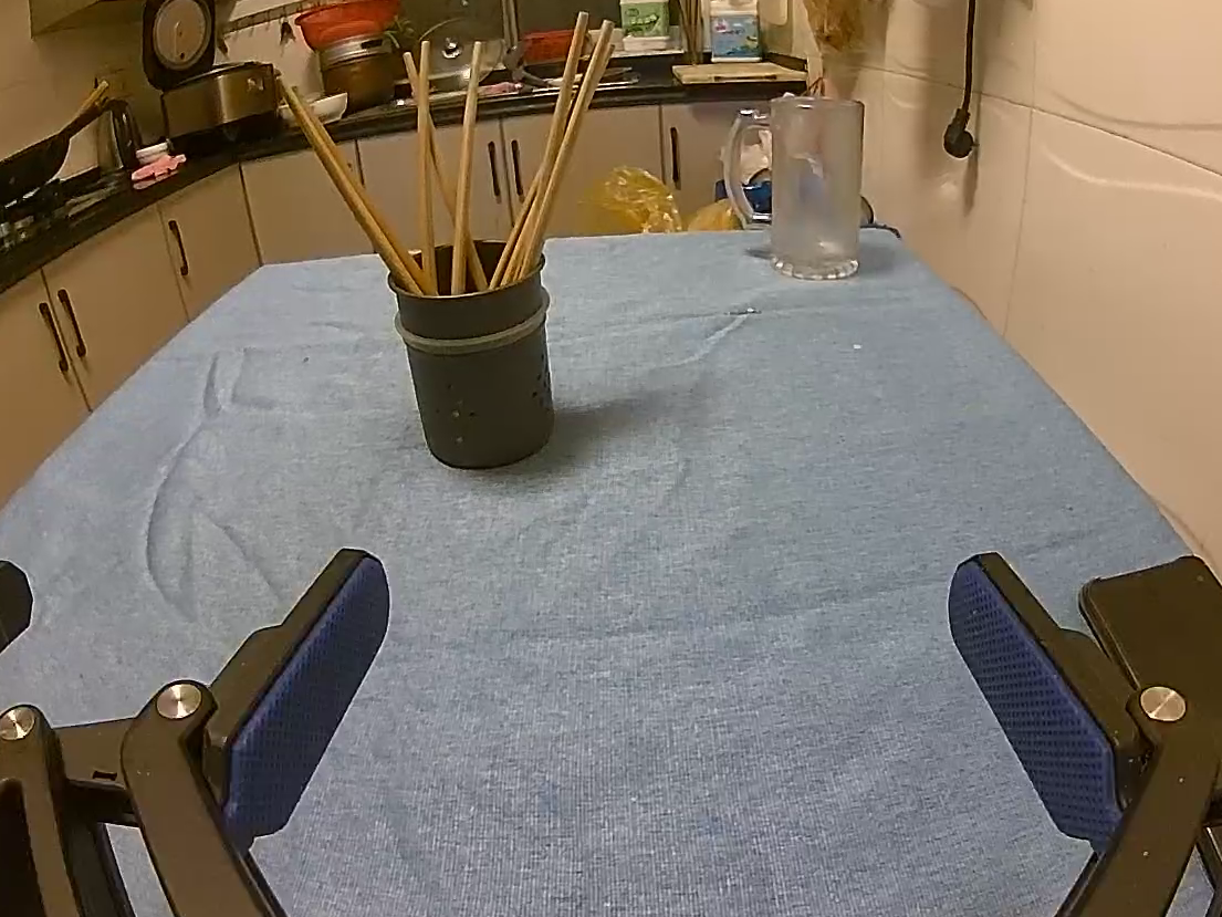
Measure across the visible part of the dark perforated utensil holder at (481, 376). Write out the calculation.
True span: about 7.1 cm
Edges: (411, 377), (547, 360)
Apparent span = sqrt((547 - 411)^2 + (377 - 360)^2) = 137 px
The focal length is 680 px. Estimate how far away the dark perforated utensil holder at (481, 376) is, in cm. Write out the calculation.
Distance = focal length * true span / apparent span = 680 * 7.1 / 137 = 35.2 cm
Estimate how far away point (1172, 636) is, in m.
0.202
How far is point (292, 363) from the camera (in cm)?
46.0
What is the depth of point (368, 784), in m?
0.180
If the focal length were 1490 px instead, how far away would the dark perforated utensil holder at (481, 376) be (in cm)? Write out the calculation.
Distance = focal length * true span / apparent span = 1490 * 7.1 / 137 = 77.2 cm
